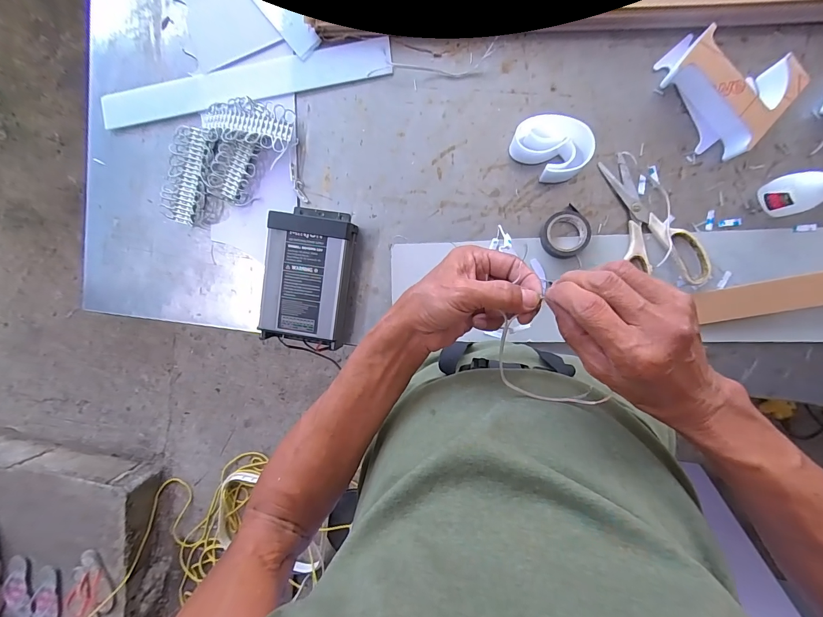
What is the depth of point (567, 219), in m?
0.447
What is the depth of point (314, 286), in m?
0.474
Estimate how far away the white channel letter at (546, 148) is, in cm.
44.5
